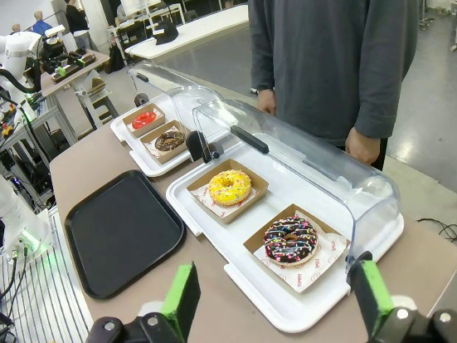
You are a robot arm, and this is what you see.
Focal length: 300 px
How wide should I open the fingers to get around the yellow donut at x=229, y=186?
9.1 centimeters

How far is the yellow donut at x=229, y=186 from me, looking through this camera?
63.9 centimeters

